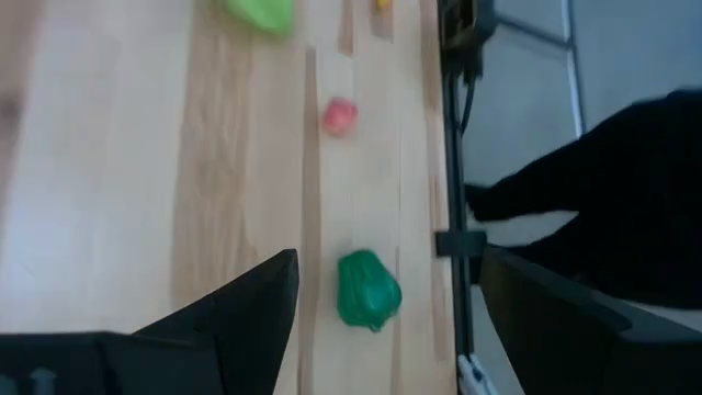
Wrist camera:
The span of the dark green pepper at <369, 301> from edge to edge is 0.045 metres.
The dark green pepper at <369, 301> sits 0.245 metres from the camera.
